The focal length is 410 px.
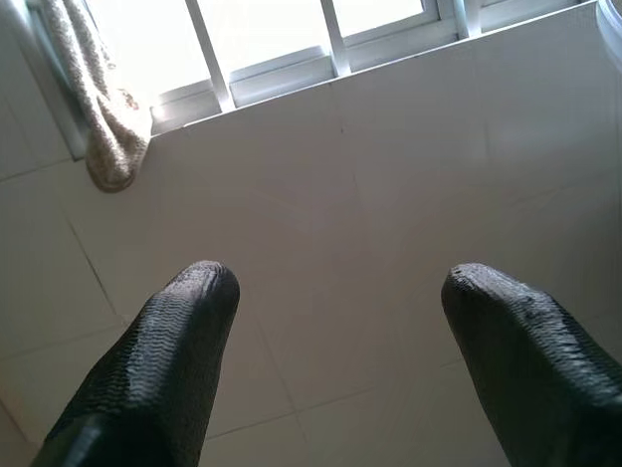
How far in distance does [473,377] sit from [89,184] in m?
0.521

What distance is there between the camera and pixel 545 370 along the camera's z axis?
6.2 centimetres

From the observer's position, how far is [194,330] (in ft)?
0.232

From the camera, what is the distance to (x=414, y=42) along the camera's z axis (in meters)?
0.579

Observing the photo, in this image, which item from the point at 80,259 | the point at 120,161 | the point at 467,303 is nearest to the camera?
the point at 467,303

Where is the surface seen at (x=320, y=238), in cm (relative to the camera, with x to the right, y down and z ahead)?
(1.4, 0.7, 55.9)

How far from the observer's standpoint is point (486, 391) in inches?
3.29

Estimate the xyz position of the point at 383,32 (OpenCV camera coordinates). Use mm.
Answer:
(103, -286, 576)

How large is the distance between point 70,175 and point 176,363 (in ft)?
1.703

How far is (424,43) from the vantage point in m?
0.580

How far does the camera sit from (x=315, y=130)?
51.8 centimetres

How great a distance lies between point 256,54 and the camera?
577 mm

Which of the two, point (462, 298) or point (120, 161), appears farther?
point (120, 161)

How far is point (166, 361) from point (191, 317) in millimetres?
11

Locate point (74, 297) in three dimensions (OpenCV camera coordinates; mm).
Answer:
(-319, 86, 549)

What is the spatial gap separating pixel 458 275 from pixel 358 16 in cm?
58.6

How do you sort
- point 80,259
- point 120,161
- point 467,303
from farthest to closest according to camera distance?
point 80,259 > point 120,161 > point 467,303

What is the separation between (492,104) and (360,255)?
26.5 cm

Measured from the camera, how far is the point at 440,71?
1.678 feet

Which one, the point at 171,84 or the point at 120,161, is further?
the point at 171,84

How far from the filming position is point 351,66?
0.578 meters

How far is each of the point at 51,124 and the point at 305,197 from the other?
0.314m

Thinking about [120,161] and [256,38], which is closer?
[120,161]
